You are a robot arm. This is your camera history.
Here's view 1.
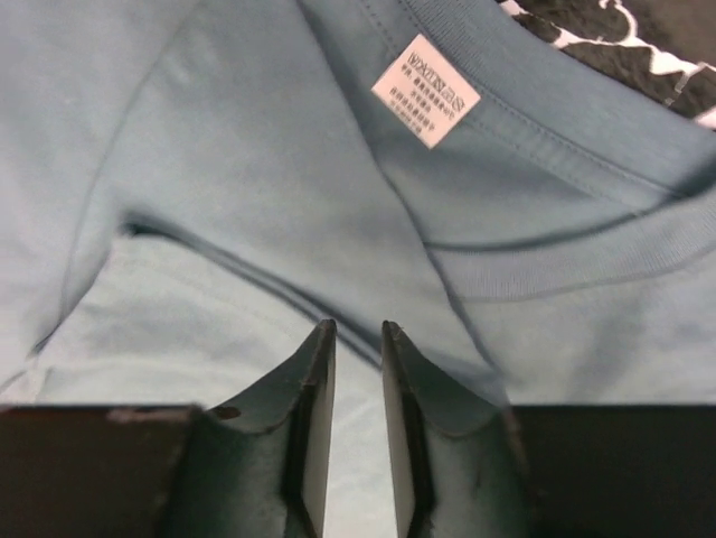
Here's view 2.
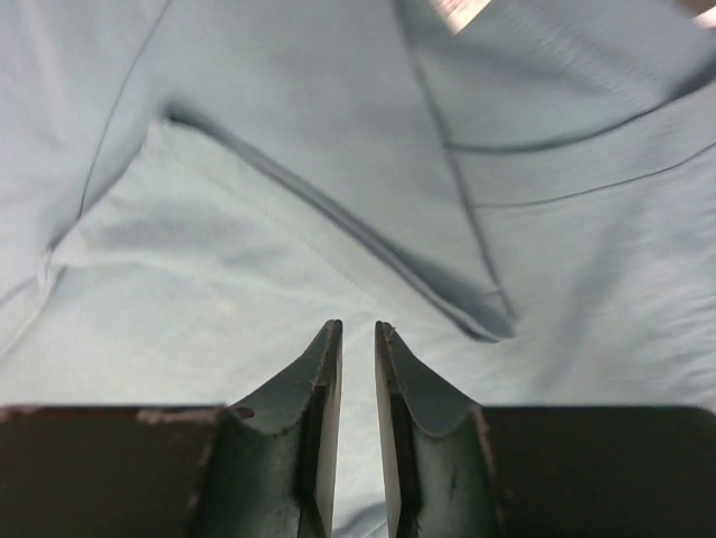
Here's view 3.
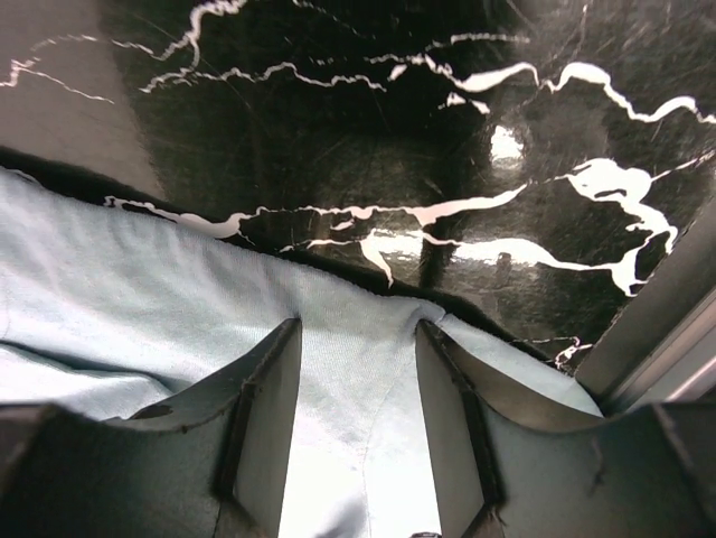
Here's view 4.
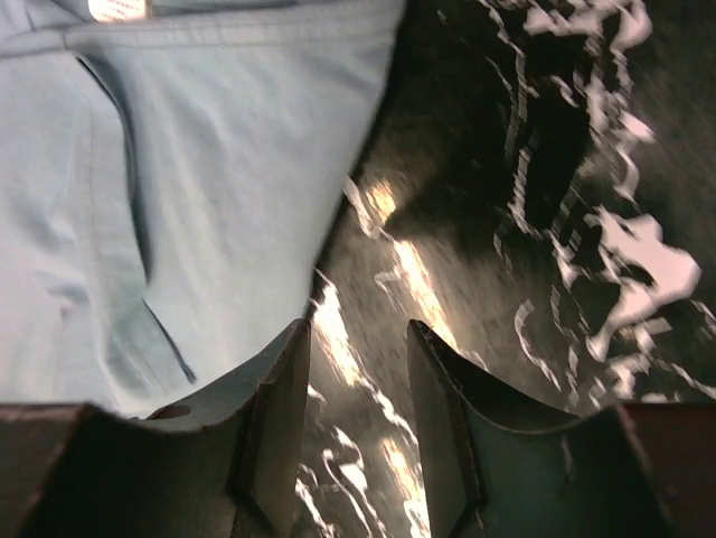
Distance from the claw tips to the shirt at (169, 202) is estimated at 0.122 m.
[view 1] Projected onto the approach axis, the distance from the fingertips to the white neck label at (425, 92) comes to 0.037 m.
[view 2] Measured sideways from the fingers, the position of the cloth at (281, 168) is 0.034 m left.
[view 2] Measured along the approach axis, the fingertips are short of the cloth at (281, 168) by 0.079 m.
